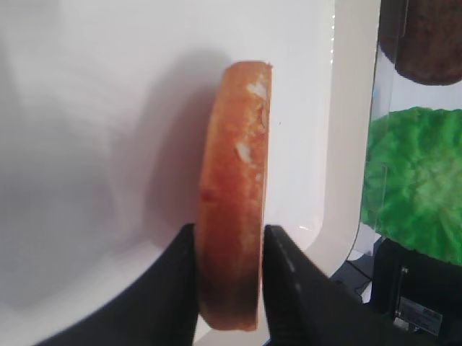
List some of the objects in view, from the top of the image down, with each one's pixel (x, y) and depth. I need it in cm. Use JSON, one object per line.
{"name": "brown round object", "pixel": [424, 45], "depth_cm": 21.0}
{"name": "white tray", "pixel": [105, 104], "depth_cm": 12.3}
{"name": "green lettuce", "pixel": [412, 197], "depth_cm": 27.3}
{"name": "brown round object", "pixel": [229, 228], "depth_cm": 9.0}

